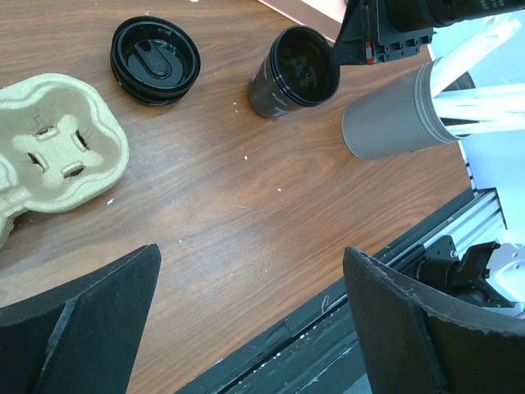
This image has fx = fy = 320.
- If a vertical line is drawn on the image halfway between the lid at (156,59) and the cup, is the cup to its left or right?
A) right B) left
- A
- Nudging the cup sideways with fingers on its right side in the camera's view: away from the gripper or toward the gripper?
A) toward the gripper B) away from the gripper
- A
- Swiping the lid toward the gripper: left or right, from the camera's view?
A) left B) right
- B
